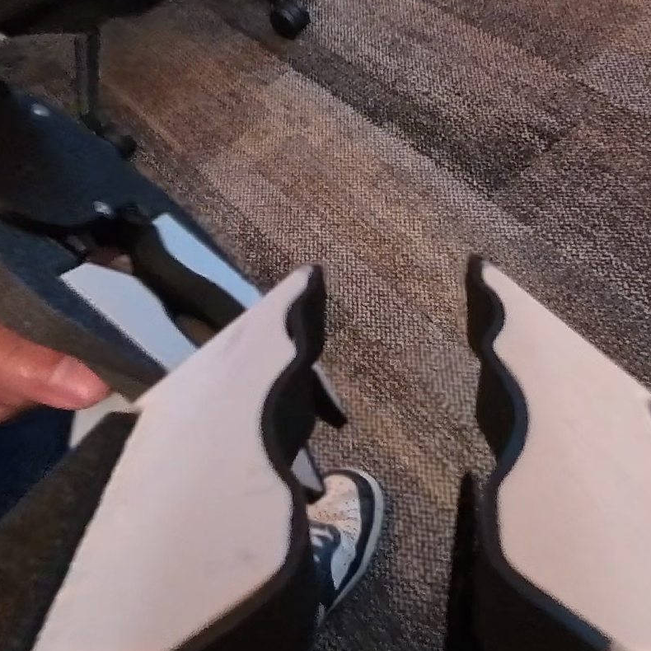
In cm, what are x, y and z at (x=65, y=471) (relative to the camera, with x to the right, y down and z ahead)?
(-3.2, 1.8, 8.7)

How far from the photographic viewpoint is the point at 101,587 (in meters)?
0.072

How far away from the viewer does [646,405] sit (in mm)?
89

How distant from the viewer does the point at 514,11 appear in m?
1.089

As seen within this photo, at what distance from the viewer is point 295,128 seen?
1.117 meters

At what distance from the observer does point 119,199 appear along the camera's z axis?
0.229m

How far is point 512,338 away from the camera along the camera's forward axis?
105 millimetres

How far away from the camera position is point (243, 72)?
124.1 cm

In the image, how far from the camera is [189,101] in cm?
124.3

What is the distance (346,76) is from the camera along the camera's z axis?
1.143 m

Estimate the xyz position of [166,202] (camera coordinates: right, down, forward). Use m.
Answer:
(-0.057, -0.045, 0.257)

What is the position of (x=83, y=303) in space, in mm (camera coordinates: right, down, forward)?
(-63, -5, 187)
